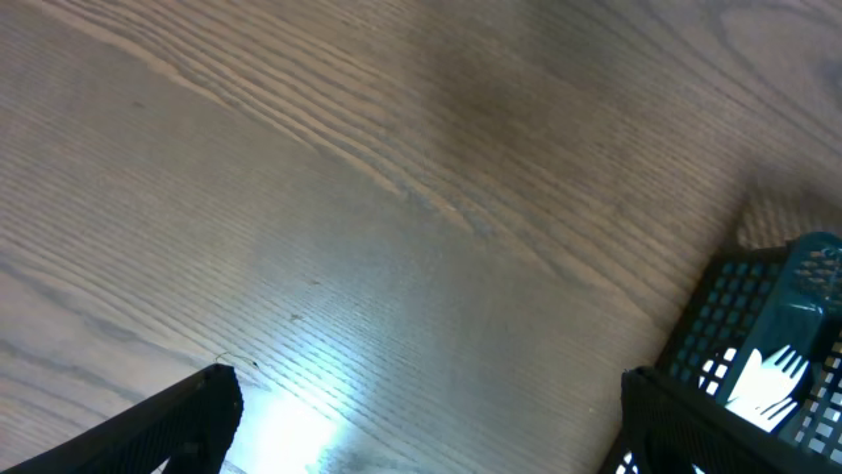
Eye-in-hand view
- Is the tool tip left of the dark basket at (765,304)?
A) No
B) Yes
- B)
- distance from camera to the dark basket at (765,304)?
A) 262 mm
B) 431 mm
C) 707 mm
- A)
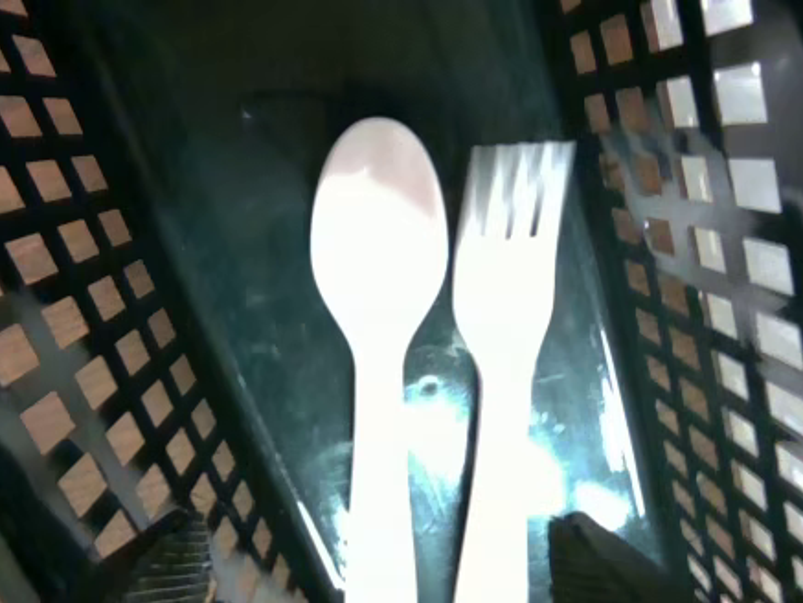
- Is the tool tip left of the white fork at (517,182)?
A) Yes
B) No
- A)
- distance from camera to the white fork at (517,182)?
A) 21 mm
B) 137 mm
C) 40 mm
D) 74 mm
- B)
